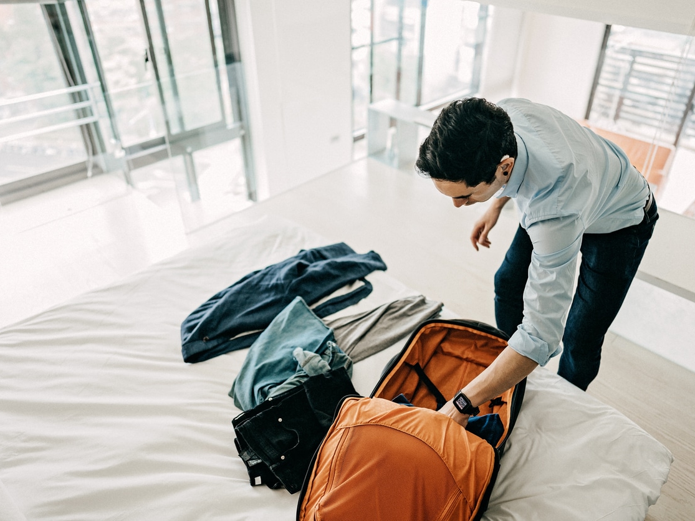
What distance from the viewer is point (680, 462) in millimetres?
1569

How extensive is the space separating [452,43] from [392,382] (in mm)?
3318

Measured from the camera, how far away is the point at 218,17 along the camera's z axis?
2.71 metres

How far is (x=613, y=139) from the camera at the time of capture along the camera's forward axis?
3126 millimetres

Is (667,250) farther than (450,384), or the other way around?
(667,250)

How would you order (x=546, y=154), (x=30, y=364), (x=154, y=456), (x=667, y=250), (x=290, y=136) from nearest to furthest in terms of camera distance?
(x=546, y=154) < (x=154, y=456) < (x=30, y=364) < (x=667, y=250) < (x=290, y=136)

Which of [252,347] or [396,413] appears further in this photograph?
[252,347]

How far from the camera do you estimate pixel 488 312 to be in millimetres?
2153

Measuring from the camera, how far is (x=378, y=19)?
361cm

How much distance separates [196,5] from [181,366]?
2044mm

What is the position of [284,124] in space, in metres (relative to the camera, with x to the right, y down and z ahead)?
(-0.38, -0.83, 3.08)

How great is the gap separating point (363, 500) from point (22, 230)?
9.25 ft

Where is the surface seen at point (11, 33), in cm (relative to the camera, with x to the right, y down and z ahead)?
(-187, -126, 286)

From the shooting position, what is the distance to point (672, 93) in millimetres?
2148

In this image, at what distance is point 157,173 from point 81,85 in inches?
26.3

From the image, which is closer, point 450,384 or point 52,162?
point 450,384

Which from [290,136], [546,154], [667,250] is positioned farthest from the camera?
[290,136]

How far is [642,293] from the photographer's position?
7.19 feet

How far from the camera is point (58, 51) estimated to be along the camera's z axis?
3.02m

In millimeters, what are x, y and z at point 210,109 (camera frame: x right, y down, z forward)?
(-753, -829, 2792)

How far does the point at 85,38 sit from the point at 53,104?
1.45 feet

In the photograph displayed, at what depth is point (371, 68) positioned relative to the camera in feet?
12.2

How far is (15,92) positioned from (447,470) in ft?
10.5
